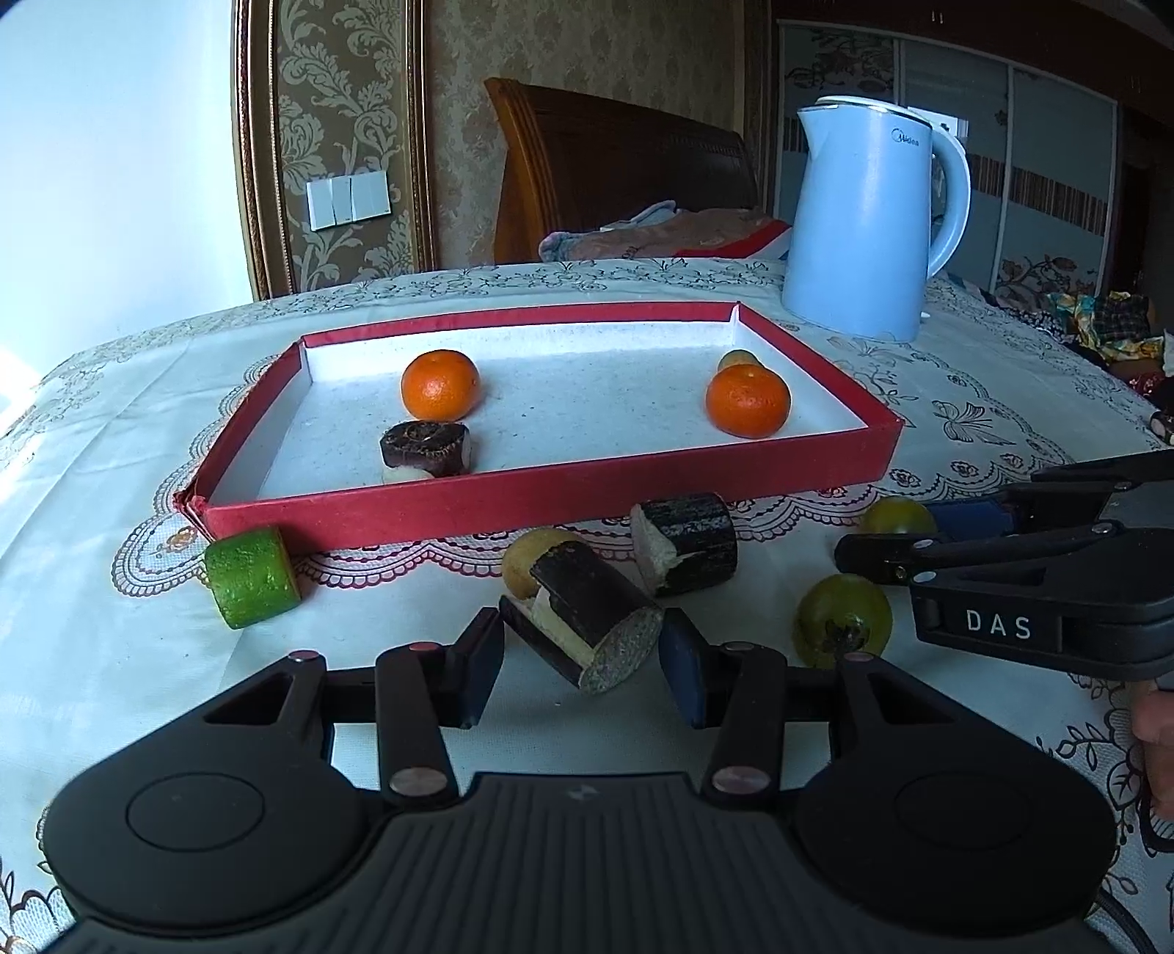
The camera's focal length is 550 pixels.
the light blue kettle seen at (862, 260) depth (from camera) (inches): 17
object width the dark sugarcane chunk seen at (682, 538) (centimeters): 3
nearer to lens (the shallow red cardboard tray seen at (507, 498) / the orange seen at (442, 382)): shallow red cardboard tray
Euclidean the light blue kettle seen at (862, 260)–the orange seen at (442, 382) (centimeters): 39
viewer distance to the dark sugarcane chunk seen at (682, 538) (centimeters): 18
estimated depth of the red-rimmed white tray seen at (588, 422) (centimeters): 29
